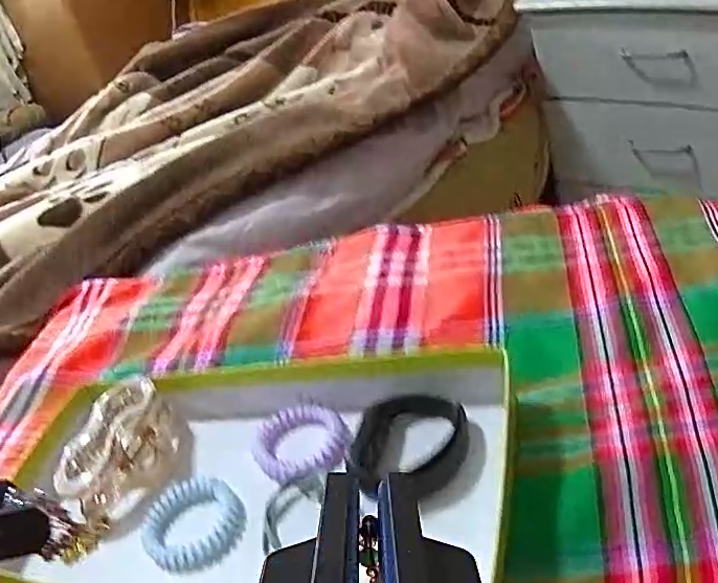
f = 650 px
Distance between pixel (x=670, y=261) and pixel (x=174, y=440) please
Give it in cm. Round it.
33 cm
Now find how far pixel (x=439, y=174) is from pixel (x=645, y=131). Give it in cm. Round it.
32 cm
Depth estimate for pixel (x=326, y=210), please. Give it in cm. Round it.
75 cm
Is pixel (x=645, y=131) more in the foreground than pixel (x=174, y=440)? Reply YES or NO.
NO
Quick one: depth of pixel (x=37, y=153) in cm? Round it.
139 cm
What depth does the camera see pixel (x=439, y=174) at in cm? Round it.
89 cm
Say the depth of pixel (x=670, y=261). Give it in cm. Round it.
38 cm
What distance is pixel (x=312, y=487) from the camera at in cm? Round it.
31 cm
